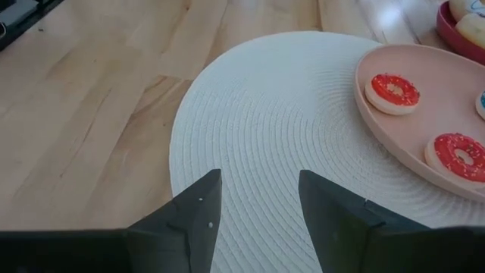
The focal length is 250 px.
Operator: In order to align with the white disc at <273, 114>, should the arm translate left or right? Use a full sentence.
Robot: With the gripper as reference, the white disc at <273, 114> sits to the right.
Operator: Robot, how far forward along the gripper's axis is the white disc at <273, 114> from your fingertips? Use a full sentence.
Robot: To be level with the white disc at <273, 114>, the gripper must still advance 0.125 m.
